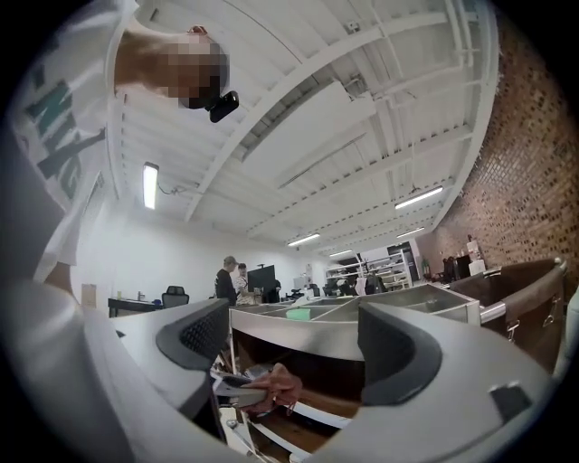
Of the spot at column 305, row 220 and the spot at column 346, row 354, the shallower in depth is the spot at column 346, row 354.
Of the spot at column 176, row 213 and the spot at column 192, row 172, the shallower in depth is the spot at column 192, row 172.
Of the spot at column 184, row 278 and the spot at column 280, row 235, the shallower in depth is the spot at column 184, row 278.
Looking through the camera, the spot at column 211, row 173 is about 1.8 metres away.
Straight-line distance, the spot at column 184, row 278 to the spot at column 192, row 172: 2.3 metres.
